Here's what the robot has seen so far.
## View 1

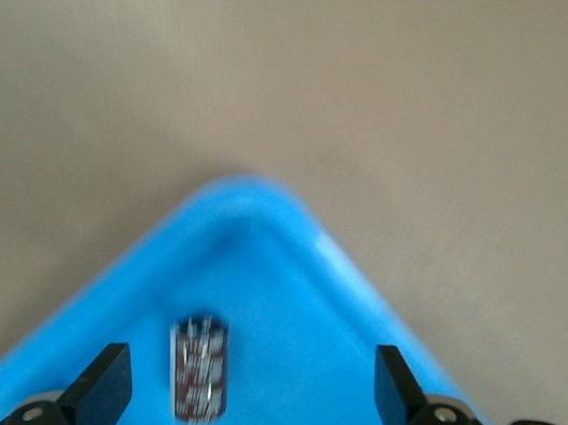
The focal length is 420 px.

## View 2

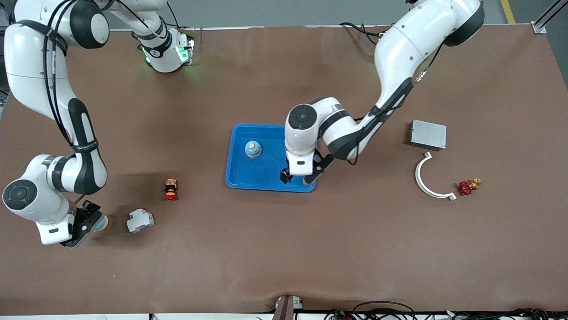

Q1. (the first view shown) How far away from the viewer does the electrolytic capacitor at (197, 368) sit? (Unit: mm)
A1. Roughly 197 millimeters.

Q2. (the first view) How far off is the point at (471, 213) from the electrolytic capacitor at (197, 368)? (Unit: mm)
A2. Roughly 168 millimeters.

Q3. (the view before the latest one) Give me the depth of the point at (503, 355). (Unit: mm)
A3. Roughly 243 millimeters.

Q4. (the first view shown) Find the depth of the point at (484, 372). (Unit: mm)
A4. Roughly 243 millimeters.

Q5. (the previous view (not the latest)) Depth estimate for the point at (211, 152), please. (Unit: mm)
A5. Roughly 220 millimeters.

